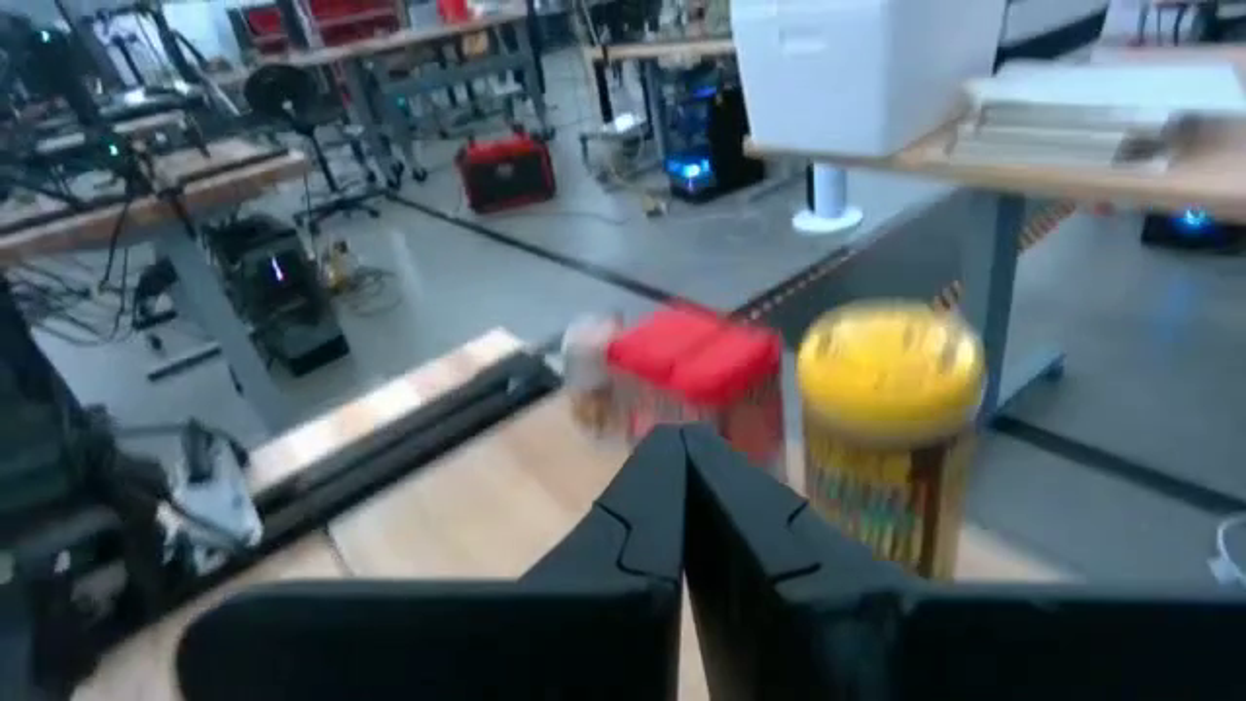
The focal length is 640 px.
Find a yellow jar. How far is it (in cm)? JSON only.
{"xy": [888, 361], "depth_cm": 17.6}
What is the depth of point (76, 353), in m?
2.827
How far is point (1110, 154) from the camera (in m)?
0.741
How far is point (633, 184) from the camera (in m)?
3.509
